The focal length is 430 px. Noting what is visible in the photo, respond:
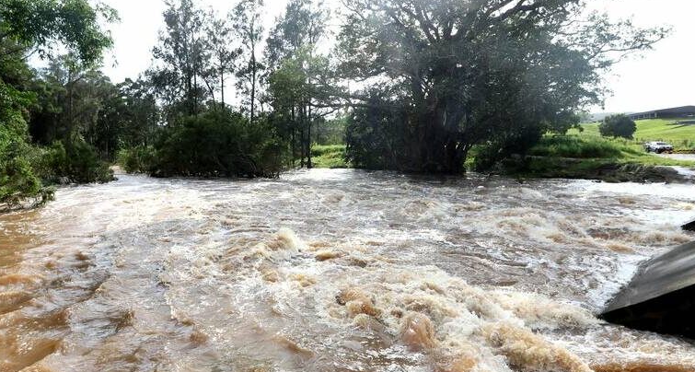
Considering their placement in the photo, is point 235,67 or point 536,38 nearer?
point 536,38

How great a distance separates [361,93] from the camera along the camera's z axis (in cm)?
2651

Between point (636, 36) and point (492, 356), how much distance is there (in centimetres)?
2383

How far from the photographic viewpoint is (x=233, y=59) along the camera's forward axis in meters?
36.5

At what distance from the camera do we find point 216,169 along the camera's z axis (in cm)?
2506

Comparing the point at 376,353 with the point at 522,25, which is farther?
the point at 522,25

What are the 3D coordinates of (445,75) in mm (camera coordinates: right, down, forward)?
(5325, -6000, 23146)

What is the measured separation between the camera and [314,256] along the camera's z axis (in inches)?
272

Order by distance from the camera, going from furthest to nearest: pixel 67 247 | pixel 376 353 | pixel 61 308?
pixel 67 247 → pixel 61 308 → pixel 376 353

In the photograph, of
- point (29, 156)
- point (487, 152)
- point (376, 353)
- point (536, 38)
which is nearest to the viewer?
point (376, 353)

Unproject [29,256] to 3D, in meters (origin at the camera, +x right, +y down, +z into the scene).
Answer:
(-4.96, 1.10, 6.73)

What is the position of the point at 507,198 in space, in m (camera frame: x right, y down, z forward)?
(5.35, 0.41, 14.27)

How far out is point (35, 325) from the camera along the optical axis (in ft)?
13.8

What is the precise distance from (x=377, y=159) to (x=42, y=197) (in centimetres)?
2363

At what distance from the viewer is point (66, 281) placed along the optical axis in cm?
557

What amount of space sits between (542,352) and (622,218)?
8.31m

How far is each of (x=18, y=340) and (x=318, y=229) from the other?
583 centimetres

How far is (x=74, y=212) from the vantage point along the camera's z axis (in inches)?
451

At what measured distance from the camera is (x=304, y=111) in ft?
118

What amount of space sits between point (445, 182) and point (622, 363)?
1700 centimetres

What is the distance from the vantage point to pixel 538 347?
3711 mm

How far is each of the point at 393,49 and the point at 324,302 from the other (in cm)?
2029
